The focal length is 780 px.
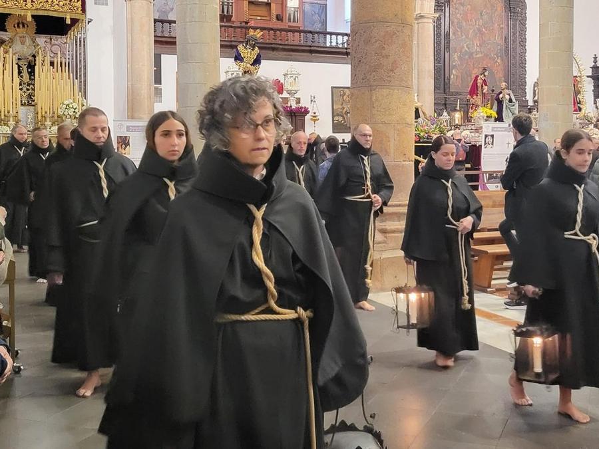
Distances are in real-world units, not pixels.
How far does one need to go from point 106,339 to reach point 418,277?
2.46m

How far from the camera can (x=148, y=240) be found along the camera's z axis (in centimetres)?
427

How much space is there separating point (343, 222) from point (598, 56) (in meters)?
23.1

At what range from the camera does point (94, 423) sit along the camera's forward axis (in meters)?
4.56

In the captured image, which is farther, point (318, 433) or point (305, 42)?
point (305, 42)

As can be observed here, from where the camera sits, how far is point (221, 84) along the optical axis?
2489 mm

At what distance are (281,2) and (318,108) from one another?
19.4ft

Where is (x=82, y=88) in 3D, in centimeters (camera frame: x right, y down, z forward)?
(-511, -321, 1837)

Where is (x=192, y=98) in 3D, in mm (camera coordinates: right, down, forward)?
(-1549, -1825, 11305)

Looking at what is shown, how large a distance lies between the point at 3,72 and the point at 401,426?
33.6 ft

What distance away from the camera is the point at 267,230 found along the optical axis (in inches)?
93.9

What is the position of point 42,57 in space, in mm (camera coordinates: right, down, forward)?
(-4445, -2895, 13555)

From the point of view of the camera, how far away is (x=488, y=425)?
14.9 feet

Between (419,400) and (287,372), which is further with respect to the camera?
(419,400)

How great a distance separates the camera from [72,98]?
13192 millimetres

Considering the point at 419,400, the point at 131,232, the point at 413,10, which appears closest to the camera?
the point at 131,232

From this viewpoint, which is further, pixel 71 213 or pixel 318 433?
pixel 71 213

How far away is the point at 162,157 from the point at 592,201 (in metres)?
2.53

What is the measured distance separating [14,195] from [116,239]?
20.2ft

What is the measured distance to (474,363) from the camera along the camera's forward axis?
5925 millimetres

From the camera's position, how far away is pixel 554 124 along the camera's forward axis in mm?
12743

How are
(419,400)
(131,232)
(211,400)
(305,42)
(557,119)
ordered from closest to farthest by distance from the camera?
1. (211,400)
2. (131,232)
3. (419,400)
4. (557,119)
5. (305,42)

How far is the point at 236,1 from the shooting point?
89.7 ft
